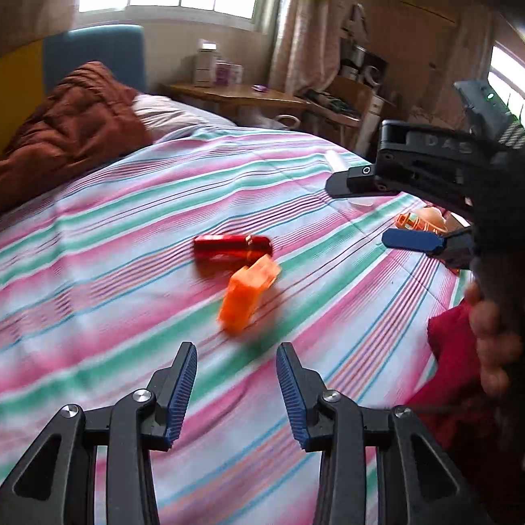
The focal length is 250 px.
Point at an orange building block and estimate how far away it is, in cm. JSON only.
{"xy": [246, 285], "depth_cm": 15.9}
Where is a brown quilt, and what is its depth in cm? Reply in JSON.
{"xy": [85, 124], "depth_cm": 29.3}
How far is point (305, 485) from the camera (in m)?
0.111
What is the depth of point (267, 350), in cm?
17.4
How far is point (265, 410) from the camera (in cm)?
14.5
